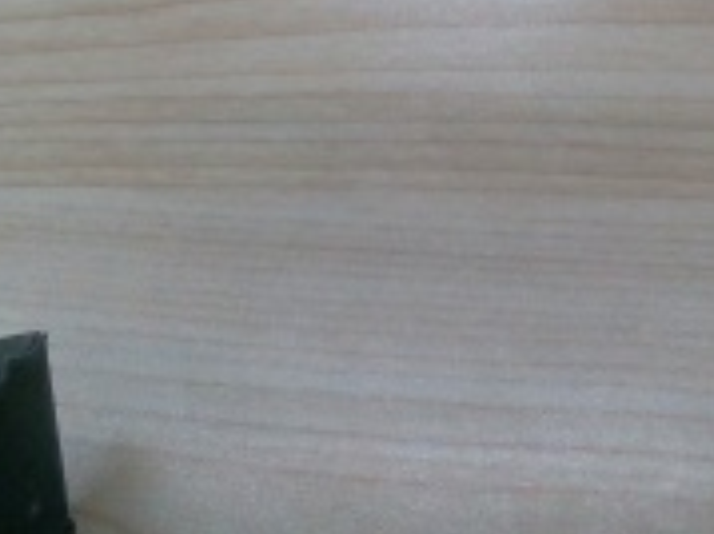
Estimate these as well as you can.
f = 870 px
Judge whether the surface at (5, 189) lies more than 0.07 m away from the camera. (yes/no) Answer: yes
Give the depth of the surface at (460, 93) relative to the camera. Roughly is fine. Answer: 13 cm
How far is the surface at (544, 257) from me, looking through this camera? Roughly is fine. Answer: 11 cm
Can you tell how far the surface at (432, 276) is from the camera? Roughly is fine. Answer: 11 cm
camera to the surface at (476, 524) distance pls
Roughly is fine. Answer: 10 cm
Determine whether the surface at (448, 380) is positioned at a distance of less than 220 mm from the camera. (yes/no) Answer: yes
